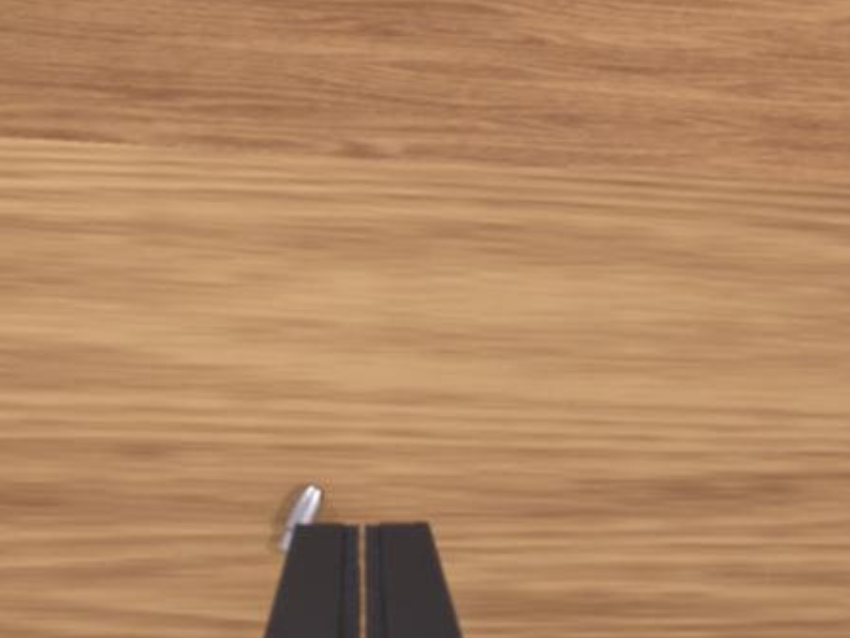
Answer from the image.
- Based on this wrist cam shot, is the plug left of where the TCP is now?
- yes
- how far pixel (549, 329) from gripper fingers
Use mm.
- about 298 mm
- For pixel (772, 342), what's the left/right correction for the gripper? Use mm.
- right 272 mm
